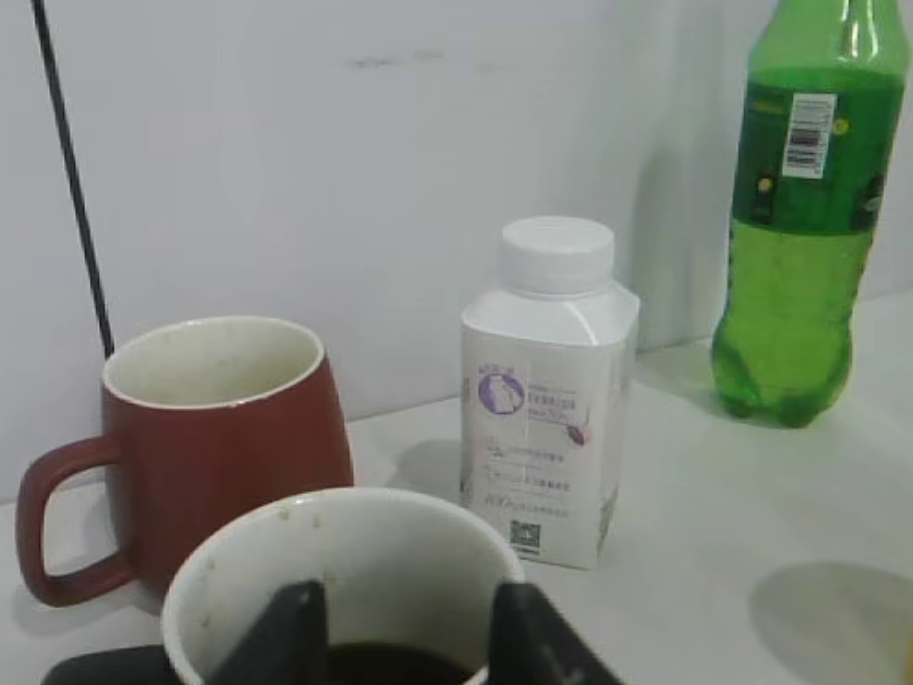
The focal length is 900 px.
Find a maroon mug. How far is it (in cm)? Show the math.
Pixel: (223, 418)
Edges: (16, 546), (326, 361)
Span in the image = sqrt((326 - 16)^2 + (546 - 361)^2) = 361 px
Physical span ≈ 11.8 cm
Distance from the camera = focal length * physical span / span in the image = 900 * 11.8 / 361 = 29.4 cm
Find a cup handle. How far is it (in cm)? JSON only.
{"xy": [72, 588], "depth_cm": 30.9}
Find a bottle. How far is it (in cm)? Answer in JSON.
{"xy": [829, 63], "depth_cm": 36.0}
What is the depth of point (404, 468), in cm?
40.6
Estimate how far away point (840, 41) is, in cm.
36.0
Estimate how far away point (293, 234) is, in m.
0.41
